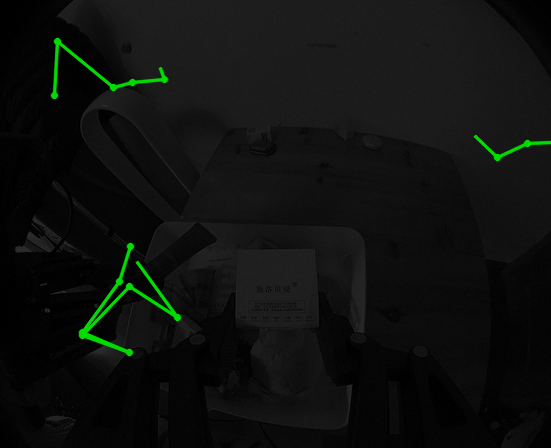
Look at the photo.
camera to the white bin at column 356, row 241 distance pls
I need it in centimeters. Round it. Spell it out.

twenty-six centimetres

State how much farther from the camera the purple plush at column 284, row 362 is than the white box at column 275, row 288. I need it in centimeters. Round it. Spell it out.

ten centimetres

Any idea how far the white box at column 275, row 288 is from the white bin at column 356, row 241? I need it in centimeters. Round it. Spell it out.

eighteen centimetres

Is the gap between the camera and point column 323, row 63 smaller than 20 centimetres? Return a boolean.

false

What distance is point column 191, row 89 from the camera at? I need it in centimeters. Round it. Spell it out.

forty-four centimetres

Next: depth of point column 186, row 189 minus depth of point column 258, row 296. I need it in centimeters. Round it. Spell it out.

forty centimetres

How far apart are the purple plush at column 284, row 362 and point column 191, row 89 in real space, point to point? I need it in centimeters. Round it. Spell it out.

sixty-four centimetres

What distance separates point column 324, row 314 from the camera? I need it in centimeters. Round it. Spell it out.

ten centimetres

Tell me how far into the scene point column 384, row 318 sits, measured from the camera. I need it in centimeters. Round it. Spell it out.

twenty-eight centimetres

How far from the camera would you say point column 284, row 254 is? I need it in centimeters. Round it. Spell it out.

eleven centimetres

